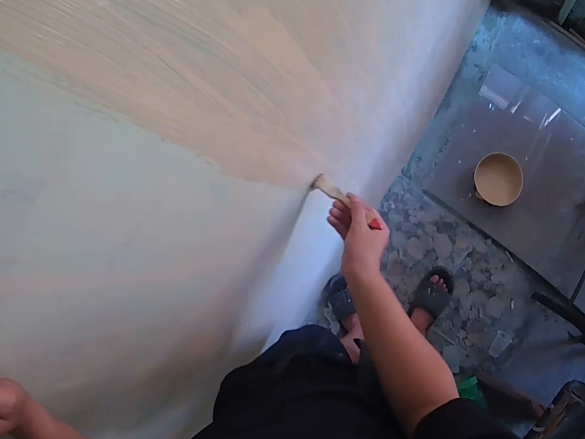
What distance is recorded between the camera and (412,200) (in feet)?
4.439

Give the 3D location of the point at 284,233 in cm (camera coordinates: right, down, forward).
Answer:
(-1.5, 2.6, 66.0)

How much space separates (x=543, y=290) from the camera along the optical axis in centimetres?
116.2

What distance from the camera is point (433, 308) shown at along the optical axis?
1246 mm

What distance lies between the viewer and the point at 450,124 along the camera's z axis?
131.2 centimetres

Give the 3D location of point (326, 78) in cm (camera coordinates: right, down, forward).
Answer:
(4.7, -18.0, 44.5)

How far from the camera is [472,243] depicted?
4.185 feet

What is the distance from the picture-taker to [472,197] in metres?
1.270

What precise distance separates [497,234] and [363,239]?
99.6cm

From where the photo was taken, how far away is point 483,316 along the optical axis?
1250mm

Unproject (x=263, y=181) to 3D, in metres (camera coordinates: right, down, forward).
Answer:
(-0.036, -0.049, 0.465)

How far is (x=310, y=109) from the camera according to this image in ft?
1.516

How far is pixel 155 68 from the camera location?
222 millimetres

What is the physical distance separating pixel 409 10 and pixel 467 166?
0.894 m

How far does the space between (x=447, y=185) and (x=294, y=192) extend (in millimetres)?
935
